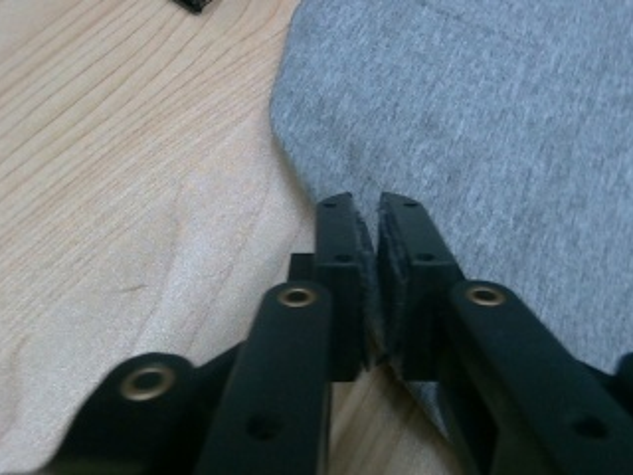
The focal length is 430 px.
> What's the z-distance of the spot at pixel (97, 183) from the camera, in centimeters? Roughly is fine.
Approximately 12 centimeters.
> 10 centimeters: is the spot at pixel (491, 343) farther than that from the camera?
No.
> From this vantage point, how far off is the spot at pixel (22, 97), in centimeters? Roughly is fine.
Approximately 13 centimeters.
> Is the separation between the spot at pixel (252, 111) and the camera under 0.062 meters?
No.
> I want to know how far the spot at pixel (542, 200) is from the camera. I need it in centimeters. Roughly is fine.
Approximately 10 centimeters.
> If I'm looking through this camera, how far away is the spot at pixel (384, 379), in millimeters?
Approximately 99 millimeters.
